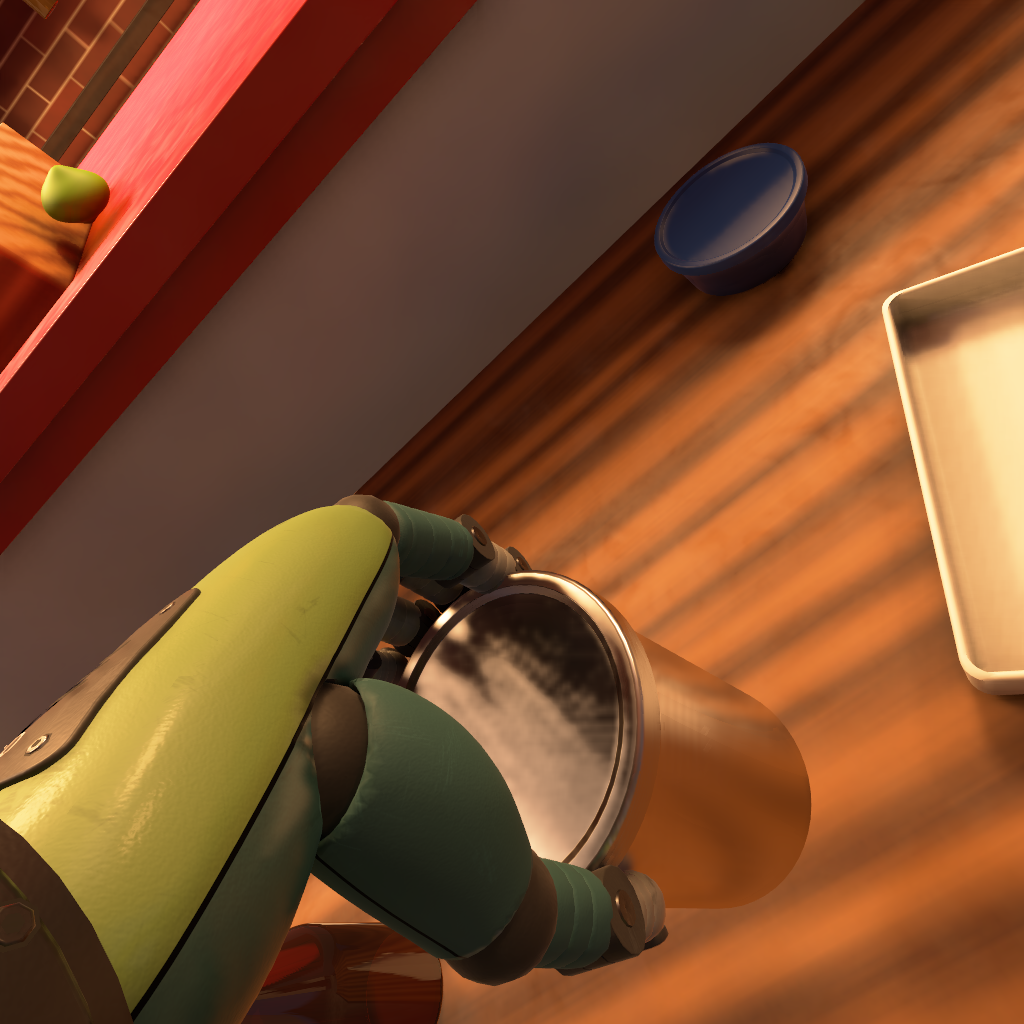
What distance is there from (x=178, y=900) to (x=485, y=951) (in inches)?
2.31

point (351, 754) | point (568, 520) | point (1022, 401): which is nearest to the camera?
point (351, 754)

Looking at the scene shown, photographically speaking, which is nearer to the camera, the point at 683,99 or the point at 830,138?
the point at 830,138

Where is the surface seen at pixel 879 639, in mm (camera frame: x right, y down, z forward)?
(183, 64, 325)

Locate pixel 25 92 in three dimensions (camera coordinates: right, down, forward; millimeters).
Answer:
(-1630, -1405, 2182)

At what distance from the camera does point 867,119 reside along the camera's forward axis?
474 mm

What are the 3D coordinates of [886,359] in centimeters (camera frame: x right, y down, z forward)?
(22.2, -9.0, 38.6)

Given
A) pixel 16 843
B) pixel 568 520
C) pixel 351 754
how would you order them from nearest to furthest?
1. pixel 16 843
2. pixel 351 754
3. pixel 568 520

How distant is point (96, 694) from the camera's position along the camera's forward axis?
0.273ft

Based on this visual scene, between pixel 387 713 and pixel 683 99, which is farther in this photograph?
pixel 683 99

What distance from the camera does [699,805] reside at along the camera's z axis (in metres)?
0.173

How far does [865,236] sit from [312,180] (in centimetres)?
42.2

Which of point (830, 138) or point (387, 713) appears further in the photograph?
point (830, 138)

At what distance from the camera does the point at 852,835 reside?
0.976ft

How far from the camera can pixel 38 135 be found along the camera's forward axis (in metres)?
2.265

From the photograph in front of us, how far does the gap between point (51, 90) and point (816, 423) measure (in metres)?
2.857

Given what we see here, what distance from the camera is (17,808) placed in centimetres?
7.0

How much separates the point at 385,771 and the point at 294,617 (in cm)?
2.7

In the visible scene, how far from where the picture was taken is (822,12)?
63.3 cm

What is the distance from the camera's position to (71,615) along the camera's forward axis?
80.1cm

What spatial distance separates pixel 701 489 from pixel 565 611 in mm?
275

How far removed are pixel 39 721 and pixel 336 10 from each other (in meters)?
0.501

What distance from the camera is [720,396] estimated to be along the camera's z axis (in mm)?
448
